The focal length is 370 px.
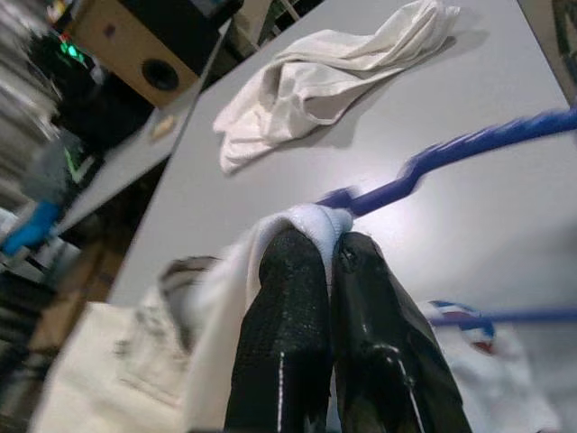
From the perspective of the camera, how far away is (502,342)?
0.23 m

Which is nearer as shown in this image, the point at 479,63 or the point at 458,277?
the point at 458,277

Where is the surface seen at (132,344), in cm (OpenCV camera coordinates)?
(-12.6, 9.9, 29.6)

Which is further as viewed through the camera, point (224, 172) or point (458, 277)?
point (224, 172)

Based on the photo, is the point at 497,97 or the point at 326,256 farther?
the point at 497,97

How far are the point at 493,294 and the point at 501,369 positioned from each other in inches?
1.93

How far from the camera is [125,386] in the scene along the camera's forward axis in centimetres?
28.3

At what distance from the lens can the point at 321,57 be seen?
1.587 feet

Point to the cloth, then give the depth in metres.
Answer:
(297, 225), 0.085 metres

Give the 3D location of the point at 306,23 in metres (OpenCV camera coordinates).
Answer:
(0.039, -0.411, 0.755)

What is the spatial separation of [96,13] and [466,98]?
1004 millimetres

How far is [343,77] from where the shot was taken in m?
0.47

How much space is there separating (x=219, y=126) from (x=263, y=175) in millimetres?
202

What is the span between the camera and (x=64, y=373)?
0.34 meters

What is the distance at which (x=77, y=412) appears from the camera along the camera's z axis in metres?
0.31

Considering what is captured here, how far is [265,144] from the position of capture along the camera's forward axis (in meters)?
0.55

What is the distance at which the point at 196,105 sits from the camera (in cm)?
94.9
